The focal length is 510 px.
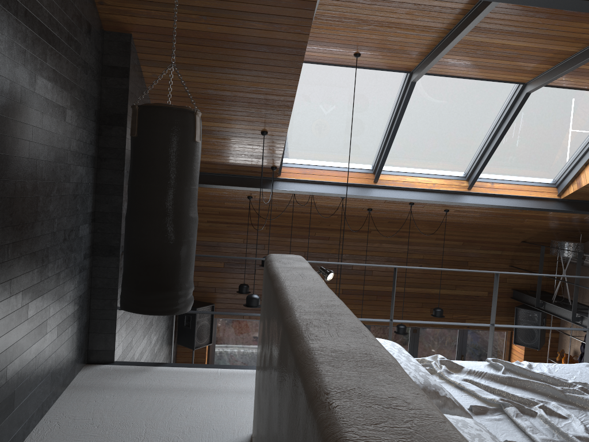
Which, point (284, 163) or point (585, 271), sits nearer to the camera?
point (284, 163)

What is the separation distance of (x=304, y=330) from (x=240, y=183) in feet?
17.5

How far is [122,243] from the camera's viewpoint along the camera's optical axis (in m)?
4.13

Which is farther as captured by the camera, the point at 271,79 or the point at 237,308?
the point at 237,308

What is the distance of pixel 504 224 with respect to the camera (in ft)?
26.7

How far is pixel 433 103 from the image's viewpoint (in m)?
6.01

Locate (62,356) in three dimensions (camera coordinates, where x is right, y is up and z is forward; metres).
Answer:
(-1.56, -0.92, 3.45)

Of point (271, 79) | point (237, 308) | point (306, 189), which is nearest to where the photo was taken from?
point (271, 79)

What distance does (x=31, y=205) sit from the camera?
2.72m

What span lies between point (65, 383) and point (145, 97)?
2.54 metres

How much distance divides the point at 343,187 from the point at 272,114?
1.95 meters

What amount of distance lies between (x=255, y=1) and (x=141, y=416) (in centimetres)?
291

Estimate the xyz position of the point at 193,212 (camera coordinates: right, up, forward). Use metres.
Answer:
(-0.63, 0.05, 3.20)

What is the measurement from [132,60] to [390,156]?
370cm

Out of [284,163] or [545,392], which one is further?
[284,163]

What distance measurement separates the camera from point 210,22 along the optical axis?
3.84 metres

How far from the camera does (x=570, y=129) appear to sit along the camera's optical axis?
6.36m

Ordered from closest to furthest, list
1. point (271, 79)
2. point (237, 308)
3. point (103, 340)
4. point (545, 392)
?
point (545, 392), point (103, 340), point (271, 79), point (237, 308)

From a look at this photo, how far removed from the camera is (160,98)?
192 inches

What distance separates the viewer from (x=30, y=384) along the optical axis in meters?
2.87

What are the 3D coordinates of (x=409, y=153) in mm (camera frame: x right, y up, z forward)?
(1502, 863, 6677)

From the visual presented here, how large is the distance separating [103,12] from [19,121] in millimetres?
1659

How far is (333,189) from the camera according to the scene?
264 inches
